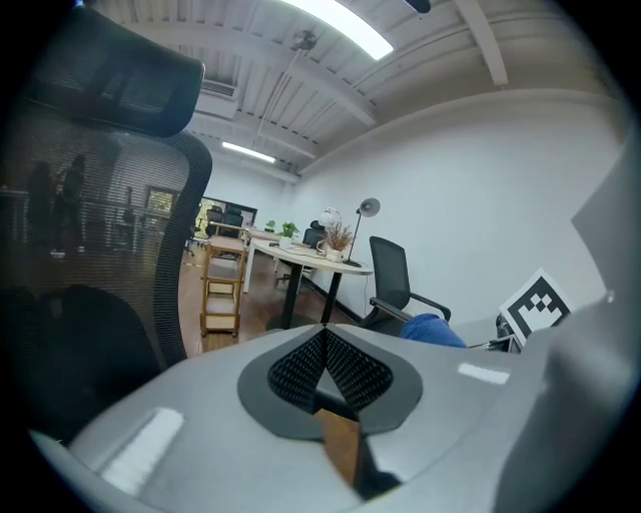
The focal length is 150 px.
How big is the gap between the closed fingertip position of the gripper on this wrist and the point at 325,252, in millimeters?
1090

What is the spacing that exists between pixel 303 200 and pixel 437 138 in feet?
9.462

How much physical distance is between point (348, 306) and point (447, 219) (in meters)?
1.485

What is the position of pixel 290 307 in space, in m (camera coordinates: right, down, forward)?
(-0.223, 0.412, 1.075)

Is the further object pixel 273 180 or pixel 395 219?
pixel 273 180

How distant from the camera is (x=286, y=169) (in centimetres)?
433.3

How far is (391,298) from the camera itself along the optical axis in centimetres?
81.7

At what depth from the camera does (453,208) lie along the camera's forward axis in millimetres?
1022

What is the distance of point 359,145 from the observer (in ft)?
6.911

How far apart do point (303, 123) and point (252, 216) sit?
305.1 cm

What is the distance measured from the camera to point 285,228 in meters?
1.055

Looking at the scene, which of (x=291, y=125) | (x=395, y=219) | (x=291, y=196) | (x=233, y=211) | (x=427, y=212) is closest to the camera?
(x=427, y=212)

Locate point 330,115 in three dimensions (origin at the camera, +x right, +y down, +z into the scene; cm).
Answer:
(15.5, -233.3, 207.4)

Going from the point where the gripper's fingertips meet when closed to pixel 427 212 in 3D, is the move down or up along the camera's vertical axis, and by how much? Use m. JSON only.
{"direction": "up", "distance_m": 0.418}

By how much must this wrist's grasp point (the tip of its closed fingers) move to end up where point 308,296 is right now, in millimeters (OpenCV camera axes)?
(-191, 624, 2141)

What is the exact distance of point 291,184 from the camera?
4372mm

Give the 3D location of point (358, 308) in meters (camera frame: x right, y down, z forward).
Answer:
(0.454, 0.692, 1.763)

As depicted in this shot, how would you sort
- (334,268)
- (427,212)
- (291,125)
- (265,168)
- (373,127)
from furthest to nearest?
1. (265,168)
2. (291,125)
3. (373,127)
4. (427,212)
5. (334,268)

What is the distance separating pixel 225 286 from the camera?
1476 millimetres

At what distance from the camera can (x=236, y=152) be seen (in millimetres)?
3361

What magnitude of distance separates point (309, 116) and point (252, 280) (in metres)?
3.022

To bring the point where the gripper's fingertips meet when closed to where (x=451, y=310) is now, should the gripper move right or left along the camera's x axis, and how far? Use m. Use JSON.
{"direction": "right", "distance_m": 1.033}

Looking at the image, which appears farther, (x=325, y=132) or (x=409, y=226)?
(x=325, y=132)

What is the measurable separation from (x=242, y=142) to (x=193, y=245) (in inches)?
114.06

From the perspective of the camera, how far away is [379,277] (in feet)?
2.590

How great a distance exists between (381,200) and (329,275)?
131.2 centimetres

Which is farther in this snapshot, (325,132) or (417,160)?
(325,132)
